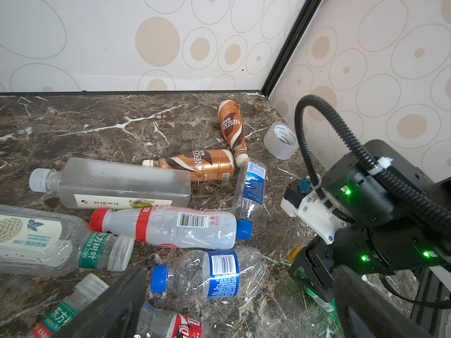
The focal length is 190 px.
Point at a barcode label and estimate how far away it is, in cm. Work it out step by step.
Pixel: (224, 266)
Opposite edges: (212, 265), (235, 264)
Size in the image = sqrt((235 - 212)^2 + (265 - 264)^2) = 23 px
Physical size: about 3.3 cm
Distance = focal length * physical size / size in the image = 190 * 3.3 / 23 = 27.3 cm
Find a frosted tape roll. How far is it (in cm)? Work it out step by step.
Pixel: (281, 144)
Opposite edges: (268, 130), (294, 153)
Size in the image = sqrt((294 - 268)^2 + (153 - 130)^2) = 35 px
Physical size: about 9.3 cm
Distance = focal length * physical size / size in the image = 190 * 9.3 / 35 = 50.5 cm
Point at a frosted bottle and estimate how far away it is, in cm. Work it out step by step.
Pixel: (92, 183)
Opposite edges: (109, 208), (110, 162)
Size in the image = sqrt((110 - 109)^2 + (208 - 162)^2) = 46 px
Physical size: about 6.4 cm
Distance = focal length * physical size / size in the image = 190 * 6.4 / 46 = 26.4 cm
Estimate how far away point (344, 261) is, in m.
0.240
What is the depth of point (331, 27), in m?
0.563
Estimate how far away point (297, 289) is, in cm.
34.3
